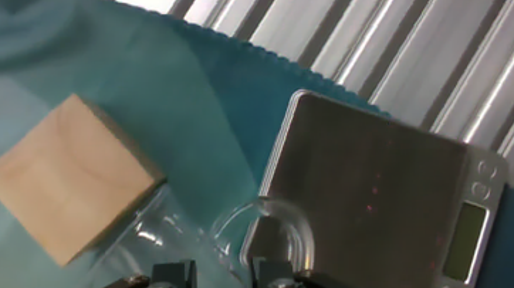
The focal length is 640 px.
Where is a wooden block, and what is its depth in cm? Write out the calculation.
Pixel: (74, 176)
Edge pixels: (29, 130), (113, 223)
Size in the image = sqrt((113 - 29)^2 + (223 - 130)^2) = 125 px
Real size ≈ 6.0 cm
Depth = focal length * real size / size in the image = 640 * 6.0 / 125 = 30.7 cm
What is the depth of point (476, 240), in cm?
35.5
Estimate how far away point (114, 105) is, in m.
0.369
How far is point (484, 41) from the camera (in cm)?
38.1
